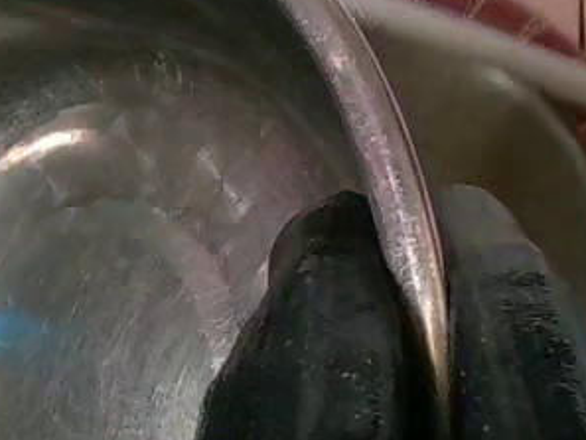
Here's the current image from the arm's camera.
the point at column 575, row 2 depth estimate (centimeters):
27
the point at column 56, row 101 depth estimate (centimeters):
16
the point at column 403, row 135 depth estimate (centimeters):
8
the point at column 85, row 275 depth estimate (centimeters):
15
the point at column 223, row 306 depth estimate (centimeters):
13
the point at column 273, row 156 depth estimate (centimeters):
12
